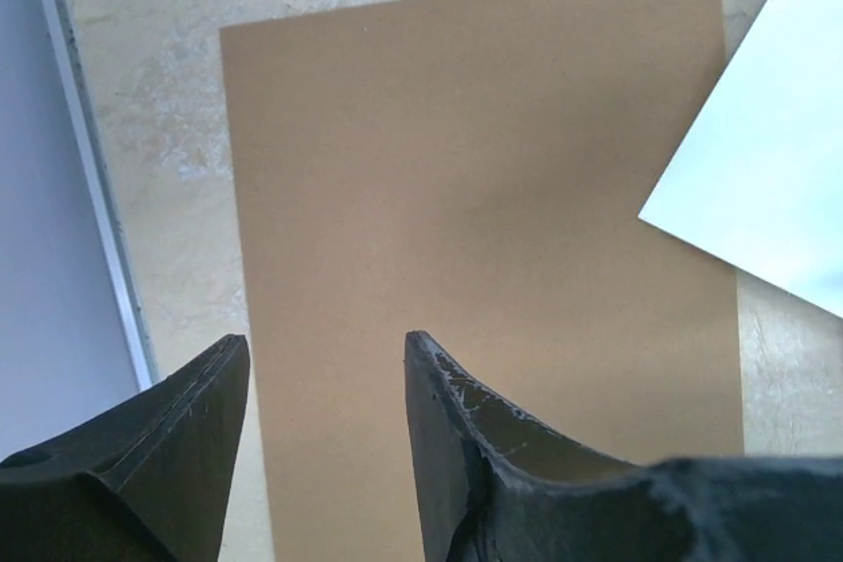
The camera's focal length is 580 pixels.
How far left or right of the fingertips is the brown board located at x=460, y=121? Right by 7.2 centimeters.
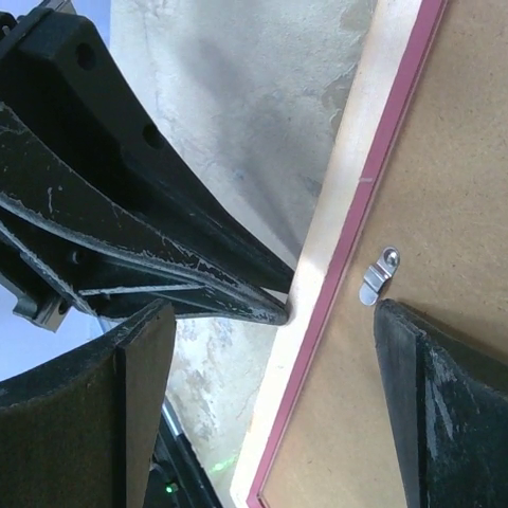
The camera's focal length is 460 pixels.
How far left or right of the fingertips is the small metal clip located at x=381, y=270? Right by 3.5 centimeters.
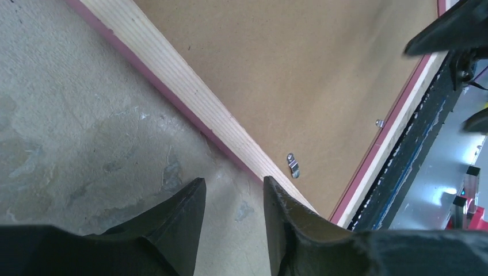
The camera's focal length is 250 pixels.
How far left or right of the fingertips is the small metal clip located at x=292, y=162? Right by 4.4 centimeters.
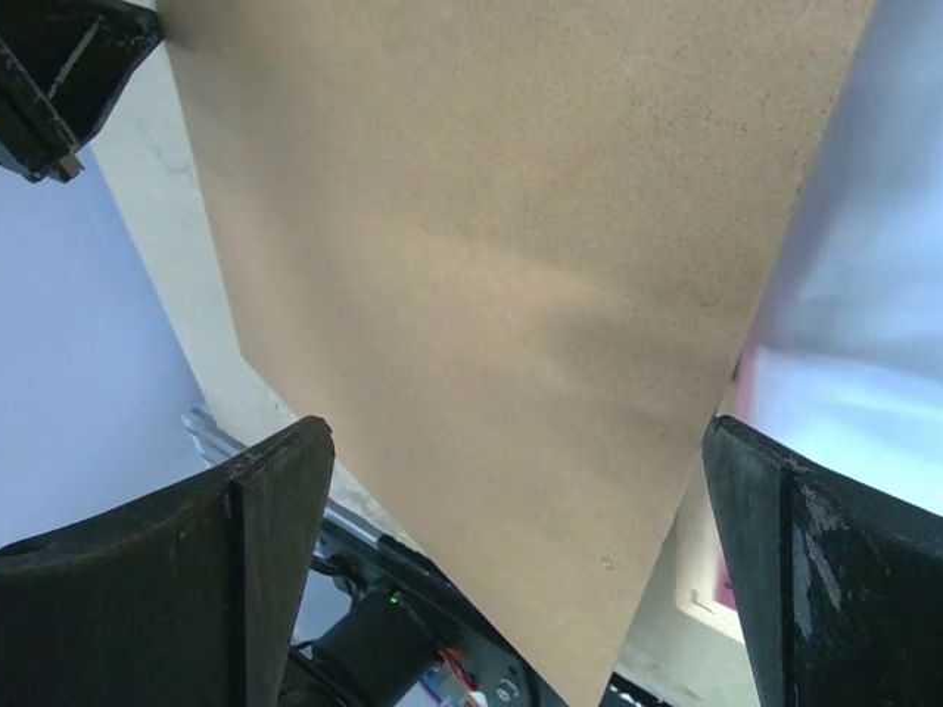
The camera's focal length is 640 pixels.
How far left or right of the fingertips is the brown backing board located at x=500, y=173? Left by 0.5 centimeters.
